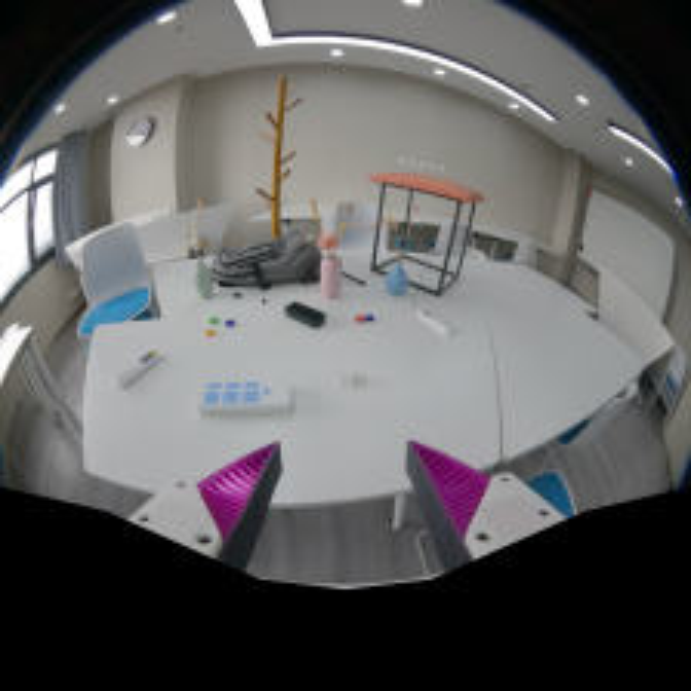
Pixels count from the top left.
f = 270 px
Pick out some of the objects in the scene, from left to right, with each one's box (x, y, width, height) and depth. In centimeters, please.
white remote control: [114, 352, 46, 37], 59.7 cm
green vase: [194, 262, 19, 37], 88.4 cm
white remote control: [197, 379, 96, 37], 53.4 cm
gray backpack: [213, 231, 108, 59], 100.9 cm
wooden coat rack: [256, 77, 46, 161], 113.6 cm
pink bottle: [321, 256, 21, 43], 91.9 cm
white chair: [333, 201, 46, 49], 187.4 cm
small clear plastic object: [342, 373, 25, 16], 65.3 cm
black metal frame stand: [370, 182, 105, 114], 126.2 cm
blue vase: [386, 262, 21, 34], 101.0 cm
white remote control: [416, 308, 37, 28], 89.4 cm
white chair: [432, 219, 37, 37], 252.5 cm
white chair: [509, 238, 28, 30], 281.4 cm

